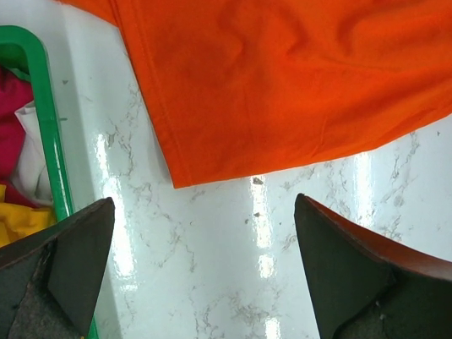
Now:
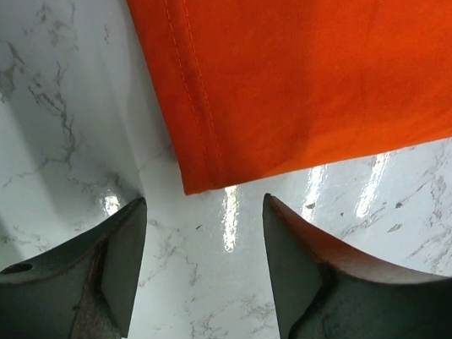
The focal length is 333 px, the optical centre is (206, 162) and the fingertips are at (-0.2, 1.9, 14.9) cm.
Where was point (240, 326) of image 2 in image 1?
[233, 329]
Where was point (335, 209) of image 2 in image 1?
[274, 219]
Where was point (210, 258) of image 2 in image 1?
[201, 248]
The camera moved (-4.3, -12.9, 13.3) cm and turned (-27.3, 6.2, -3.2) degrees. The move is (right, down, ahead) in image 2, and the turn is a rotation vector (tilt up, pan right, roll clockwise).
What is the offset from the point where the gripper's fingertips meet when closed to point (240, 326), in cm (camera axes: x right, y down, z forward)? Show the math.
Same point in image 1: (233, 329)
Lens distortion: small
Without the rotation = (233, 329) rotated by (27.3, -6.2, 3.2) degrees = (191, 158)
Shift in y = 158 − 326 = -168 px
Pixels from centre = 158 − 162 = -4 px
Depth = (focal length × move down − pixels from centre × move ahead) / shift = (333 × (-12.9) − (-4) × 13.3) / (-168) = (-4295.7 − (-53.2)) / (-168) = -4242.5 / (-168) = 25.3 cm
Right of the camera = (x − centre x) × depth / focal length = (240 − 206) × 25.3 / 333 = 2.6 cm
Down from the camera = (y − centre y) × depth / focal length = (326 − 162) × 25.3 / 333 = 12.5 cm
Offset = (right, down, depth) − fingertips = (2.6, 12.5, 25.3) − (-0.2, 1.9, 14.9) = (2.8, 10.6, 10.4) cm
If I closed now, would that point be between the fingertips? no
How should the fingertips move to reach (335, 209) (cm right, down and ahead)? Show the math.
Same point in image 1: (274, 219)
Lens distortion: small
Without the rotation = (274, 219) rotated by (27.3, -6.2, 3.2) degrees = (239, 60)
Shift in y = 60 − 209 = -149 px
Pixels from centre = 60 − 162 = -102 px
Depth = (focal length × move down − pixels from centre × move ahead) / shift = (333 × (-12.9) − (-102) × 13.3) / (-149) = (-4295.7 − (-1356.6)) / (-149) = -2939.1 / (-149) = 19.7 cm
Right of the camera = (x − centre x) × depth / focal length = (335 − 206) × 19.7 / 333 = 7.6 cm
Down from the camera = (y − centre y) × depth / focal length = (209 − 162) × 19.7 / 333 = 2.8 cm
Offset = (right, down, depth) − fingertips = (7.6, 2.8, 19.7) − (-0.2, 1.9, 14.9) = (7.8, 0.9, 4.8) cm
If I closed now, would that point be between the fingertips? no
